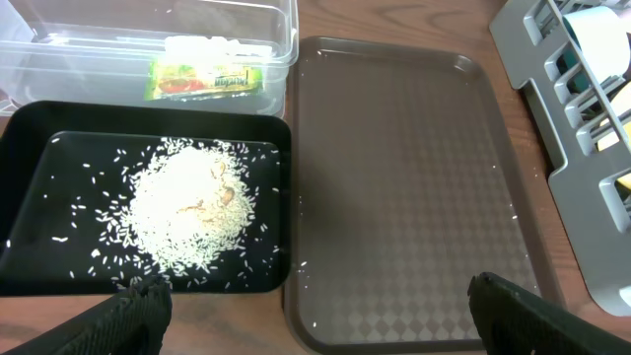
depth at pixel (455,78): 48.6 cm.
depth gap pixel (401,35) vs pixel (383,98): 6.8 cm.
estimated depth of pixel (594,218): 36.7 cm.
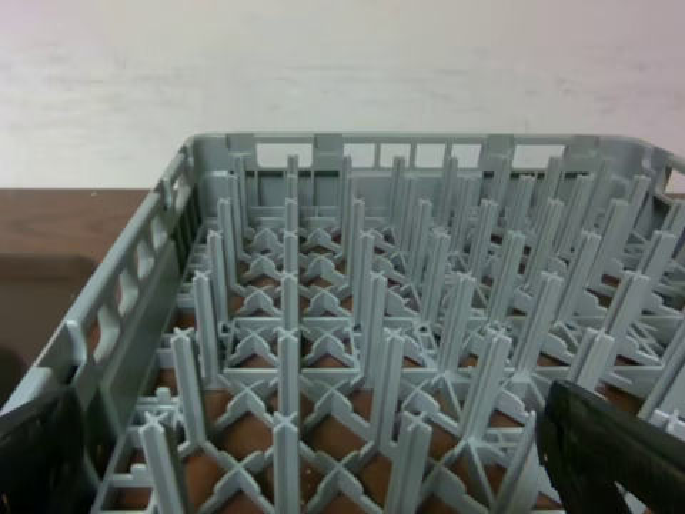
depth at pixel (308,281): 41.9 cm.
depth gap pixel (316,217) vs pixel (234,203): 7.6 cm.
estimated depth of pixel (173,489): 19.6 cm.
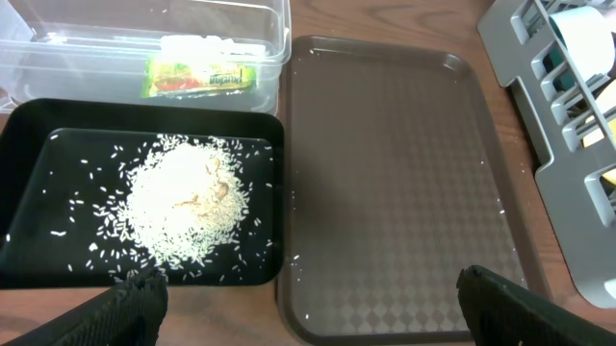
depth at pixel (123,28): 41.8 cm.
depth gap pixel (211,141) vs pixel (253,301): 6.6 cm.
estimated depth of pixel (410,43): 51.2 cm.
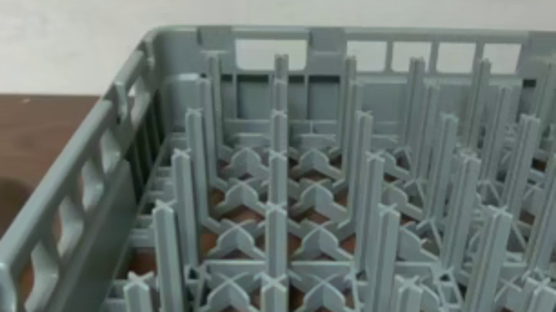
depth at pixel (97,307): 31.8 cm.
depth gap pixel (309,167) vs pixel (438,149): 6.8 cm.
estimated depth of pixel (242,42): 52.2 cm.
